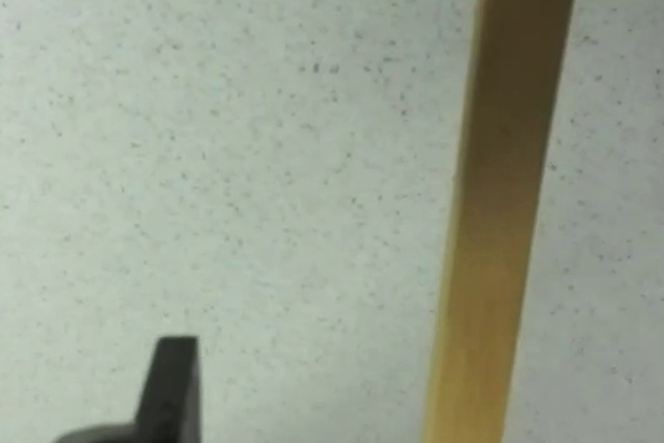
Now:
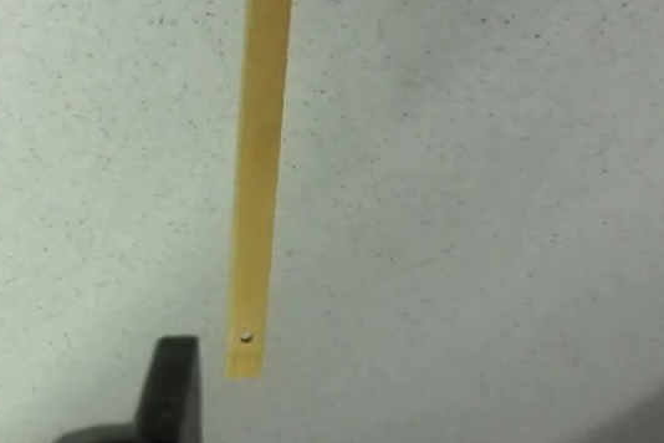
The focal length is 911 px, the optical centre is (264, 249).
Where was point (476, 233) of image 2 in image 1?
out of view
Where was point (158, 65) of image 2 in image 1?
[310, 126]
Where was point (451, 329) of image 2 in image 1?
out of view
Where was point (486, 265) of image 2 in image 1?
out of view
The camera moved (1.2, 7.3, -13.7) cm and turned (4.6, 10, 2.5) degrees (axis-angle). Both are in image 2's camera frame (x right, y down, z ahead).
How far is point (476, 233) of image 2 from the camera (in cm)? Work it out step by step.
In image 1: out of view, so can't triangulate
Estimated depth ≈ 51.9 cm
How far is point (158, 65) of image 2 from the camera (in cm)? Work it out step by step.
In image 1: (310, 126)
Lens distortion: small
Without the rotation = (310, 126) rotated by (-4.6, -10, -2.5) degrees = (147, 201)
Shift in y = 201 - 65 = 136 px
Pixels from centre = 201 - 249 = -48 px
Depth = (focal length · move down - pixels from centre · move ahead) / shift = (911 · 7.3 - (-48) · (-13.7)) / 136 = (6650.3 - 657.6) / 136 = 5992.7 / 136 = 44.1 cm
